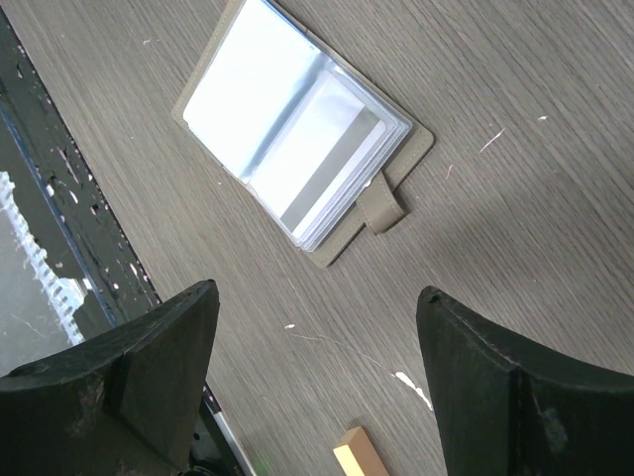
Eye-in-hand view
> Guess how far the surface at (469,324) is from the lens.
103 mm.
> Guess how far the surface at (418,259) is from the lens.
245 mm.
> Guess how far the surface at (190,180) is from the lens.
316 mm.
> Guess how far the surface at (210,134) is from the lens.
287 mm.
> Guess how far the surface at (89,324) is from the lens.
386 mm.
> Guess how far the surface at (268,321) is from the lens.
299 mm.
